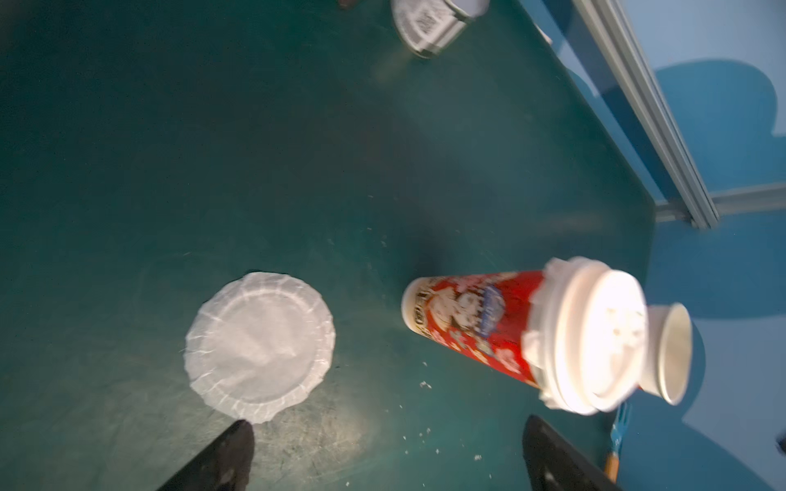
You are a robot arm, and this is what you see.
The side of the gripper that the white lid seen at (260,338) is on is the left.
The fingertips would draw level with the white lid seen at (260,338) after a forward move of 11.1 centimeters.
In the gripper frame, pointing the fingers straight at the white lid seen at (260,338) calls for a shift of 10.3 centimeters left and 6.2 centimeters down.
